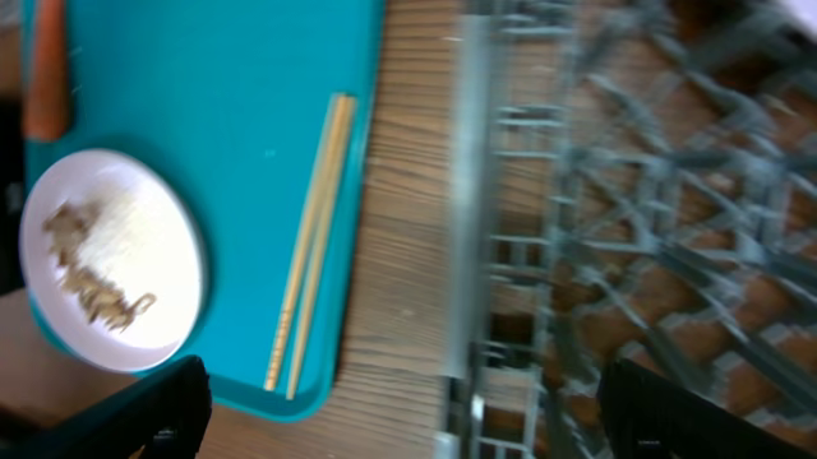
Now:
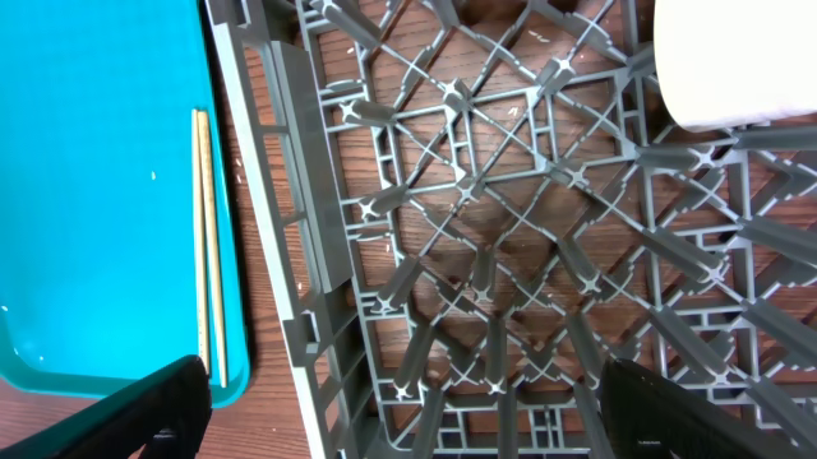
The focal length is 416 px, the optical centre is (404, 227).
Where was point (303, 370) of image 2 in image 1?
[456, 439]
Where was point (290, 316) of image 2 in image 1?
[458, 375]
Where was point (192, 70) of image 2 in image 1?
[348, 47]
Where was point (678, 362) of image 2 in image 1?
out of view
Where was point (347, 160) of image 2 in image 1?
[511, 190]
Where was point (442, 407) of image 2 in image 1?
out of view
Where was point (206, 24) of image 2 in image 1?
[379, 0]
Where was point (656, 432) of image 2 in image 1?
on the gripper
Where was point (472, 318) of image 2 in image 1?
hidden
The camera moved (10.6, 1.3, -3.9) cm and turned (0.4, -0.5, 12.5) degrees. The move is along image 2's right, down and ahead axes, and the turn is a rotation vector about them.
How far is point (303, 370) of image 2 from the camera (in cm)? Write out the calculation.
Match in image 1: (456, 439)
Lens distortion: small
With the camera's turn undone = (456, 439) rotated by (-0.4, 0.5, -12.5) degrees = (505, 426)
Disparity in x = 505 − 303 = 202 px
Pixels from centre = 505 − 404 = 101 px
Depth = (focal length × move right − pixels from centre × move ahead) / disparity = (416 × 10.6 − 101 × (-3.9)) / 202 = (4409.6 − (-393.9)) / 202 = 4803.5 / 202 = 23.8 cm
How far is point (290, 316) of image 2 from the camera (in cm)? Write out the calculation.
Match in image 1: (458, 375)
Lens distortion: small
With the camera's turn undone = (458, 375) rotated by (-0.4, 0.5, -12.5) degrees = (493, 363)
Disparity in x = 493 − 290 = 203 px
Pixels from centre = 493 − 404 = 89 px
Depth = (focal length × move right − pixels from centre × move ahead) / disparity = (416 × 10.6 − 89 × (-3.9)) / 203 = (4409.6 − (-347.1)) / 203 = 4756.7 / 203 = 23.4 cm
